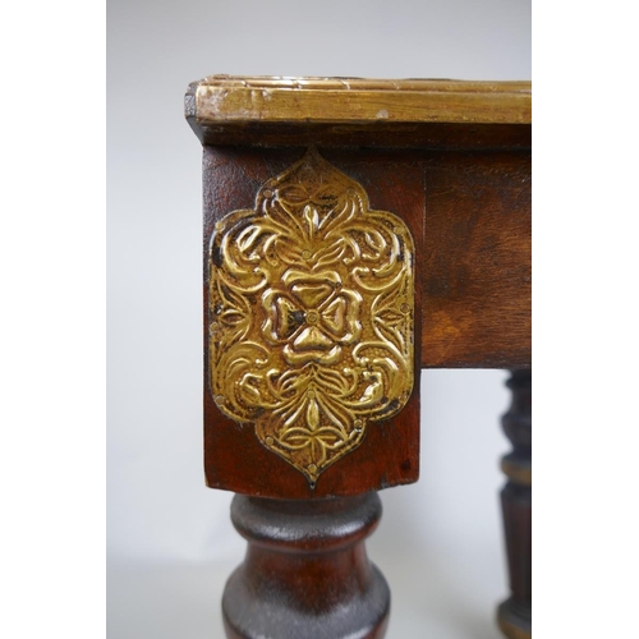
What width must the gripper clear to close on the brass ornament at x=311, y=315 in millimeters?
Approx. 63 millimeters
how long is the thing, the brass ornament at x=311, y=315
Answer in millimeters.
Approx. 105 millimeters
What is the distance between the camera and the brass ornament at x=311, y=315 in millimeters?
Approx. 288 millimeters
